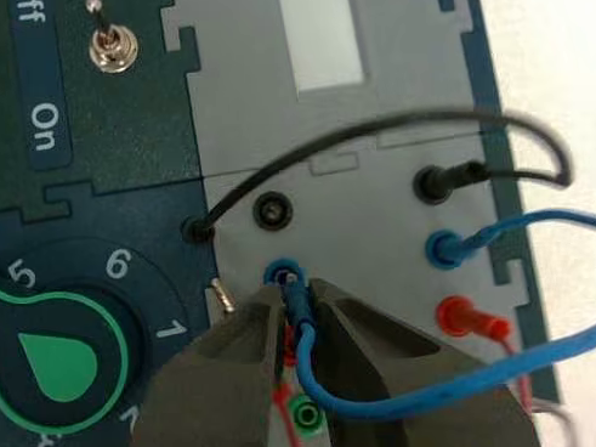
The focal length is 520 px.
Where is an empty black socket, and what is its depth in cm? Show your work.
Location: (272, 210)
Opposite edges: (258, 197), (286, 225)
Span in pixels = √((286 − 258)² + (225 − 197)²) = 40 px
True span ≈ 1.3 cm
Depth = focal length × true span / span in pixels = 520 × 1.3 / 40 = 16.9 cm
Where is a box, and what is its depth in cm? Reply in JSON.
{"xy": [363, 186], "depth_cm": 17.8}
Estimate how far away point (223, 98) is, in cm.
17.8
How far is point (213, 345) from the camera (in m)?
0.094
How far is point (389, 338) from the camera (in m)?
0.098
